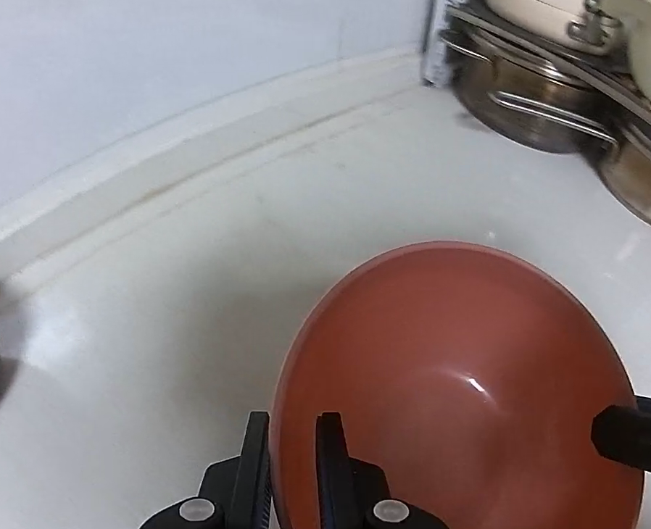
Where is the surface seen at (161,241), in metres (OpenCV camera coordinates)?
(-0.130, -0.020, 0.337)

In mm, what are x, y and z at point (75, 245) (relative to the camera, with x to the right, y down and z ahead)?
(-208, -20, 331)

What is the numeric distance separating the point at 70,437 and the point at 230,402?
0.11 meters

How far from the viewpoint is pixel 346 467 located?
87mm

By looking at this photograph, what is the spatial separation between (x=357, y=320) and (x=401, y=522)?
7.8 cm

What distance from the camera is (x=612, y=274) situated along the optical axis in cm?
34.3

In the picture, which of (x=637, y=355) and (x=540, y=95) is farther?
(x=540, y=95)

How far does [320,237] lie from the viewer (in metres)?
0.35

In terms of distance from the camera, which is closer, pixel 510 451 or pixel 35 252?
pixel 510 451

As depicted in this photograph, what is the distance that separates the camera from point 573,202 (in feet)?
1.32

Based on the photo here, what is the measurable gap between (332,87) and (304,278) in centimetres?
22.9

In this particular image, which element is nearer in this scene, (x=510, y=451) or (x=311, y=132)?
(x=510, y=451)

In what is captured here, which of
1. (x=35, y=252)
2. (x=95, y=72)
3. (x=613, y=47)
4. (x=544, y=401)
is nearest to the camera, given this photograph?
(x=544, y=401)

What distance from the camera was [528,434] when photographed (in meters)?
0.14

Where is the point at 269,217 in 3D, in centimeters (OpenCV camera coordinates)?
(-4.5, -3.9, 35.8)

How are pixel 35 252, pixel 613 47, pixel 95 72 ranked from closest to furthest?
pixel 95 72, pixel 35 252, pixel 613 47

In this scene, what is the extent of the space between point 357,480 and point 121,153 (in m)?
0.33

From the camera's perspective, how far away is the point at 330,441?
98 mm

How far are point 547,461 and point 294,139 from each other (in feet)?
1.22

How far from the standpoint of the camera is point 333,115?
1.514 ft

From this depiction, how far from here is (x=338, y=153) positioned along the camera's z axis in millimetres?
419

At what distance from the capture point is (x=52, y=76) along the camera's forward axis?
0.25 m

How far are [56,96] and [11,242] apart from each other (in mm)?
122
